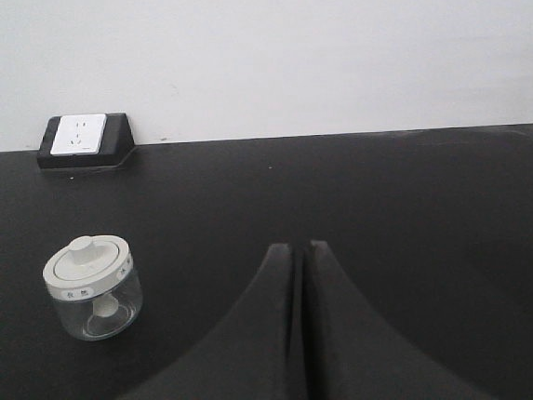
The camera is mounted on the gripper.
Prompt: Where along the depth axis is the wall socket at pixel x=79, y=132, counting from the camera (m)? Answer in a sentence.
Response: In this image, the depth of the wall socket at pixel x=79, y=132 is roughly 0.856 m.

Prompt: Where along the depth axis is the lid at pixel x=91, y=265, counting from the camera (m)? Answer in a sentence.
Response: In this image, the depth of the lid at pixel x=91, y=265 is roughly 0.447 m.

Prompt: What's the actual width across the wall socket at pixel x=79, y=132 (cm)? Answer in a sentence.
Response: The breadth of the wall socket at pixel x=79, y=132 is about 8.9 cm.

